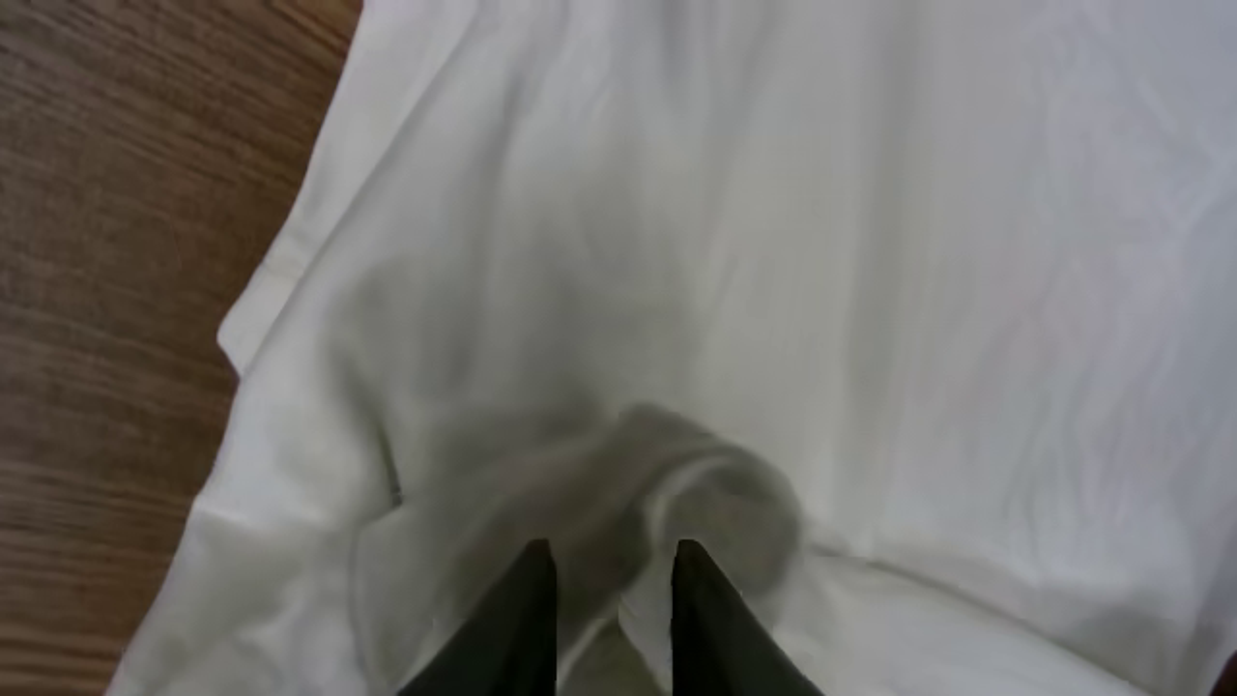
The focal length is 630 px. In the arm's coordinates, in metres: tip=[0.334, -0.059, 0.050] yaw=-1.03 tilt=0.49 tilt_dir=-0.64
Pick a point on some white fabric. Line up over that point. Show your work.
White fabric: at (835, 223)
Spot straight below the gripper: (503, 430)
Offset right in the picture ≈ 0.099 m
Offset up in the picture ≈ 0.044 m
Picture right, in the arm's axes = (cos(yaw), sin(yaw)) = (cos(-1.03), sin(-1.03)) = (0.515, -0.857)
Picture up, in the arm's axes = (-sin(yaw), cos(yaw)) = (0.857, 0.515)
Move = offset right × picture right + offset up × picture up = 0.099 × (0.515, -0.857) + 0.044 × (0.857, 0.515) = (0.089, -0.062) m
New position = tip + move = (0.334, -0.059) + (0.089, -0.062) = (0.423, -0.121) m
Length of the move = √(0.089² + (-0.062)²) = 0.108 m
Lined up before the move (within 0.02 m)? 0.108 ≥ 0.02, so no
